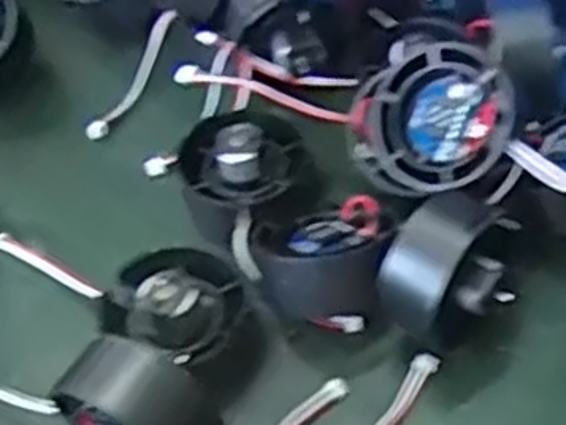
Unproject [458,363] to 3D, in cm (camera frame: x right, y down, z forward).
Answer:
(6.4, 5.5, 36.9)

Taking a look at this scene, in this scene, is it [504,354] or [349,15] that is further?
[349,15]

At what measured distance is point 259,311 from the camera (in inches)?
14.92

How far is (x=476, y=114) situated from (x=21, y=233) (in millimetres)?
191

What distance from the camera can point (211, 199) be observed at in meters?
0.419

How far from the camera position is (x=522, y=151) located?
0.357 meters

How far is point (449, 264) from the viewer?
1.093 feet

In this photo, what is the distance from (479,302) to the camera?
1.138 feet

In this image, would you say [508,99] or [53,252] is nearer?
[508,99]

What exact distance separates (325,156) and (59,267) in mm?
118

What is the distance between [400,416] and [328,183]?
0.354 feet

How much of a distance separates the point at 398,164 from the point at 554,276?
0.250 ft

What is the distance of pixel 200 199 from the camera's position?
425mm

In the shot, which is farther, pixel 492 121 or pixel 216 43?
pixel 216 43

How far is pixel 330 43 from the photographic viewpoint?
0.447 metres

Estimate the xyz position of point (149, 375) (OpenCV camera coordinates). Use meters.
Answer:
(-0.041, 0.051, 0.329)

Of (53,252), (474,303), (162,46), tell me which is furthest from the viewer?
(162,46)

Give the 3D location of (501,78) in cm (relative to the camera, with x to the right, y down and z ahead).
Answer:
(7.7, -4.7, 35.9)

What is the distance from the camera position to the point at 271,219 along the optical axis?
40.3cm

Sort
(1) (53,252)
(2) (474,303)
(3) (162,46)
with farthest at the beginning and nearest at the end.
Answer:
(3) (162,46)
(1) (53,252)
(2) (474,303)

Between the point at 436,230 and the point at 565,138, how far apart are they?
88mm

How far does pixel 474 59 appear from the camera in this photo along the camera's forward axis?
37.1cm

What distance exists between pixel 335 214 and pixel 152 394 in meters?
0.102
